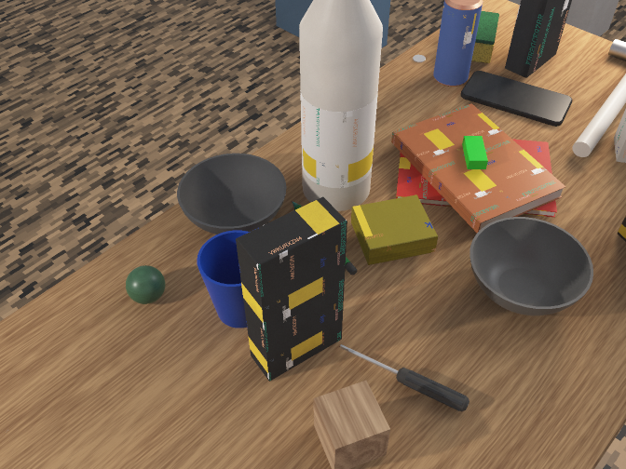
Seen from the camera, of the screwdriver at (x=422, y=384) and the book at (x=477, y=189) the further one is the book.
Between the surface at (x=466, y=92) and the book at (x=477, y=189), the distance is 23.1 cm.
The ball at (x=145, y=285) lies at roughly 73.7 cm from the camera.
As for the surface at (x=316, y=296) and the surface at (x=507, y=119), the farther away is the surface at (x=507, y=119).
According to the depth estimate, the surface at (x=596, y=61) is 108.6 cm from the camera.
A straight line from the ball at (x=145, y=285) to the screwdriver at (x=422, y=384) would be 30.9 cm long.
